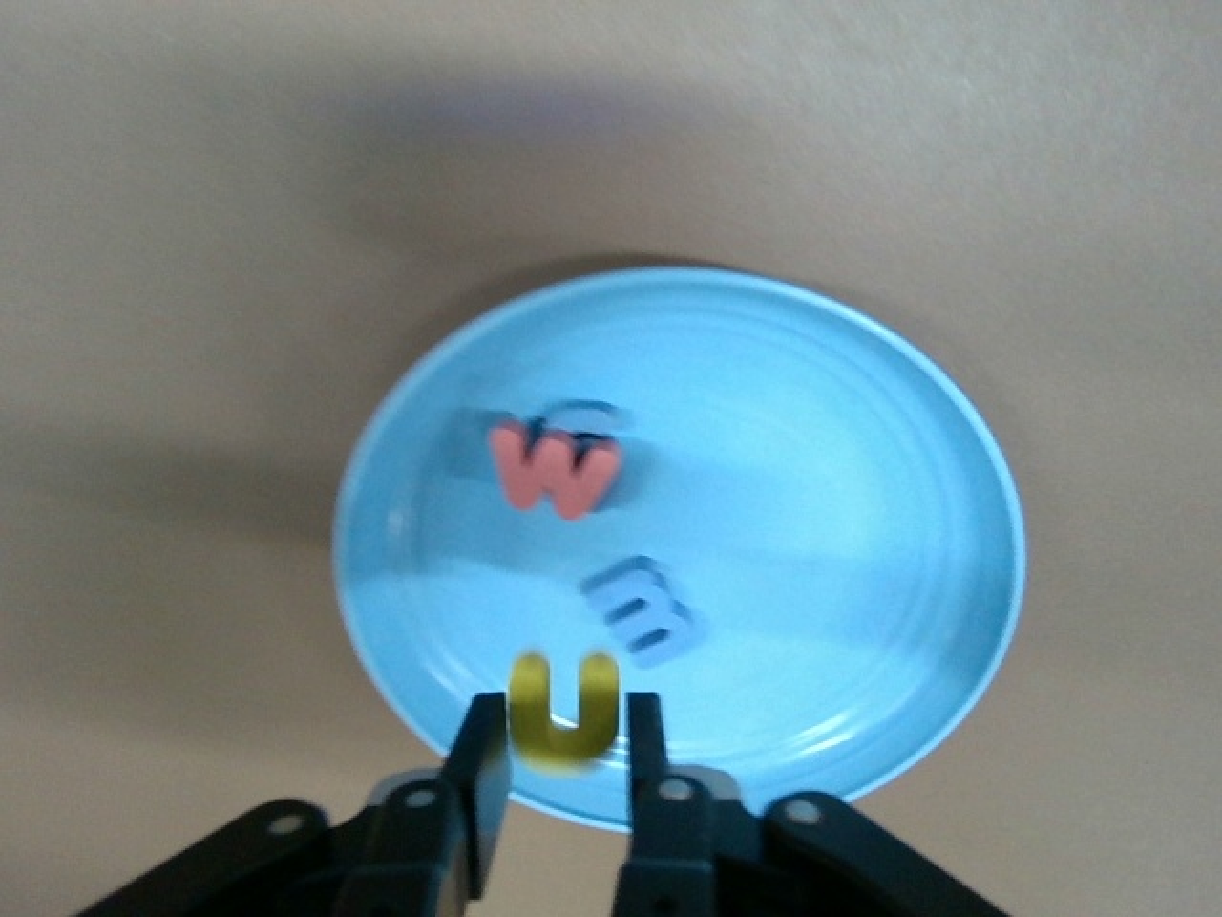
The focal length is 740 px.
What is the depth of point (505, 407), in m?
0.208
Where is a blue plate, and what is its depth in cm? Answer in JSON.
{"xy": [841, 497], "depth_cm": 21.7}
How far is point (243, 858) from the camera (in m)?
0.101
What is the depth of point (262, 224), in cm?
19.8
